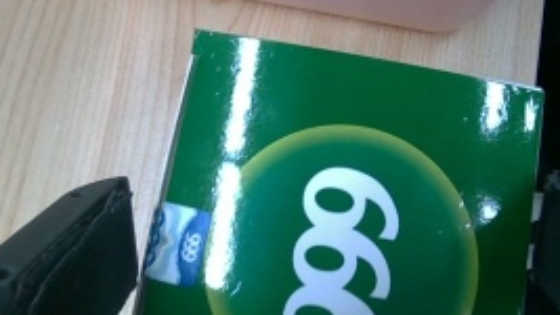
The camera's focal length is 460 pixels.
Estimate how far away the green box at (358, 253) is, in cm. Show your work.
Actual span ≈ 6.8 cm
Edge pixels: (155, 224), (522, 277)
Span in the image = √((522 − 155)² + (277 − 224)²) = 371 px
Depth = focal length × actual span / span in the image = 460 × 6.8 / 371 = 8.4 cm
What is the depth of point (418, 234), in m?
0.090
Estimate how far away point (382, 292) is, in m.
0.088
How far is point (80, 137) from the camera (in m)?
0.172
